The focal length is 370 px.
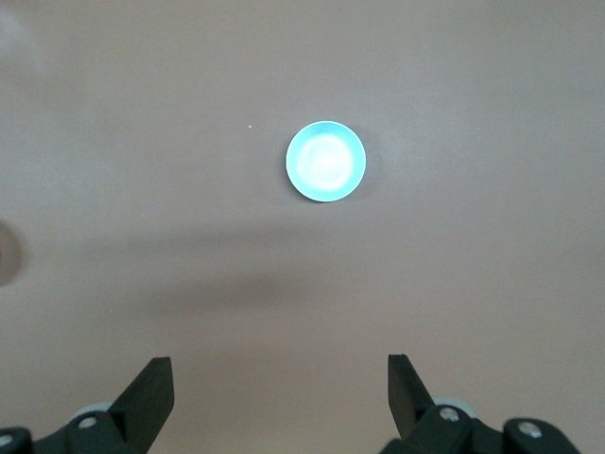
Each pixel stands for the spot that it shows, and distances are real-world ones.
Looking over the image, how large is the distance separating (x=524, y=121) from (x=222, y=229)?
517mm

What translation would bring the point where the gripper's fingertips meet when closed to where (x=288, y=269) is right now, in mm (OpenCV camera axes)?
(-16, 8, 452)

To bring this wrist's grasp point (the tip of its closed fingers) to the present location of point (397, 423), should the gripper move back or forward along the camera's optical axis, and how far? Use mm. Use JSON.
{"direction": "back", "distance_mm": 28}

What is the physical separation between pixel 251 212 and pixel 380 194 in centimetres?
21.3

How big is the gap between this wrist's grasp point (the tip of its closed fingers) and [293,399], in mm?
536

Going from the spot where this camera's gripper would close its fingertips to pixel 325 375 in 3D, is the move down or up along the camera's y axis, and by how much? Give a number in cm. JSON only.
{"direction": "down", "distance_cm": 19.7}

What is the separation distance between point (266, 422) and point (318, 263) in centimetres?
30.4

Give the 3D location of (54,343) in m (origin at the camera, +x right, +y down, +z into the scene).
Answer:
(-0.443, 0.204, 0.640)

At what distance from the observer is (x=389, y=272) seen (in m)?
0.612

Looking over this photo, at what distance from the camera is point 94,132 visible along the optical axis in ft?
1.958

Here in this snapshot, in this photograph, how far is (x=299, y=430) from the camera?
2.130 feet

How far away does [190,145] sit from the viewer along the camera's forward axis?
596 millimetres

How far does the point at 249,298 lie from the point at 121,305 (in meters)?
0.223

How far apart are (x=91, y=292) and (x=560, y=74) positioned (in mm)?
848

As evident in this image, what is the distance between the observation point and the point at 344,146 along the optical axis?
0.584m

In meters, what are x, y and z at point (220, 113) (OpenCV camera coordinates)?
(-0.136, -0.185, 0.589)

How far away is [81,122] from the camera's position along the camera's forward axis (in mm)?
595

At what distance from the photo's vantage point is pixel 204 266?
0.618 meters

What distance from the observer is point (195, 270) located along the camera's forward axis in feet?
2.031

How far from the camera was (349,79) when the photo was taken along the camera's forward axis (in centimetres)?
57.8

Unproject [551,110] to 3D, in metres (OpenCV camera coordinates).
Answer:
(0.391, -0.187, 0.574)

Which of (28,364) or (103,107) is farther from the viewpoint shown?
(28,364)

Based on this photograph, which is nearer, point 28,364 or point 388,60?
point 388,60

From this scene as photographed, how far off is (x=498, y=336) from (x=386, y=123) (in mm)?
407

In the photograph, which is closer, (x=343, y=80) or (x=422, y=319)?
(x=343, y=80)
